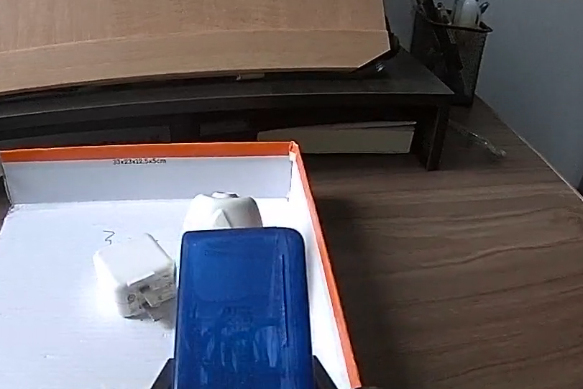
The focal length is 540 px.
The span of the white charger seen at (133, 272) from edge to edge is 44 millimetres.
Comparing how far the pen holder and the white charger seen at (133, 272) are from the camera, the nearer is the white charger.
